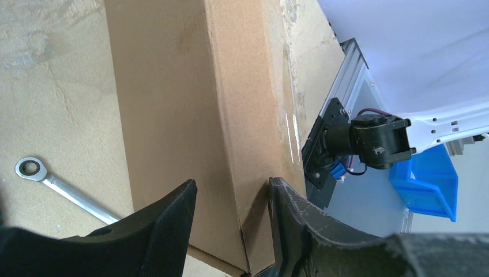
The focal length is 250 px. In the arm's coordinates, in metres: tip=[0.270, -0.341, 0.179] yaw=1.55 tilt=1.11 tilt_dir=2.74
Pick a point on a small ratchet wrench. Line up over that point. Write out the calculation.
Small ratchet wrench: at (31, 170)
Where the gripper would land: (235, 181)
Error right in the picture: about -0.102 m
Error up in the picture: about 0.006 m
Picture right, in the arm's axes = (cos(yaw), sin(yaw)) = (cos(1.55), sin(1.55)) = (0.021, 1.000)
Picture up, in the arm's axes = (-sin(yaw), cos(yaw)) = (-1.000, 0.021)
Move = error right * picture right + error up * picture up = -0.102 * (0.021, 1.000) + 0.006 * (-1.000, 0.021) = (-0.008, -0.102) m
Target = tip + move = (0.270, -0.341) + (-0.008, -0.102) = (0.262, -0.443) m
Length of the move = sqrt((-0.008)^2 + (-0.102)^2) = 0.102 m
Lined up before moving (within 0.02 m)? 0.102 >= 0.02, so no
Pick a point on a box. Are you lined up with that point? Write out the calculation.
Box: at (216, 122)
Where the gripper would land: (235, 181)
Error right in the picture: about -0.019 m
Error up in the picture: about 0.032 m
Picture right, in the arm's axes = (cos(yaw), sin(yaw)) = (cos(1.55), sin(1.55)) = (0.021, 1.000)
Picture up, in the arm's axes = (-sin(yaw), cos(yaw)) = (-1.000, 0.021)
Move = error right * picture right + error up * picture up = -0.019 * (0.021, 1.000) + 0.032 * (-1.000, 0.021) = (-0.032, -0.018) m
Target = tip + move = (0.270, -0.341) + (-0.032, -0.018) = (0.238, -0.359) m
Length of the move = sqrt((-0.032)^2 + (-0.018)^2) = 0.037 m
Lined up (within 0.02 m)? 0.037 >= 0.02, so no
